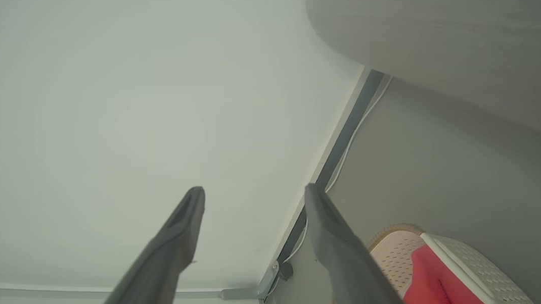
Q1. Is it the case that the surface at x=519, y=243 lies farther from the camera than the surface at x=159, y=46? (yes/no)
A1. no

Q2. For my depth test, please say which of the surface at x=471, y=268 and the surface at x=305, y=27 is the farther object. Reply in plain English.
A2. I think the surface at x=305, y=27.

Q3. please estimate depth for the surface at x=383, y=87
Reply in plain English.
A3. Roughly 0.719 m from the viewpoint.

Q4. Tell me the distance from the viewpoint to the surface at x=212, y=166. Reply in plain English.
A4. Around 0.721 m.

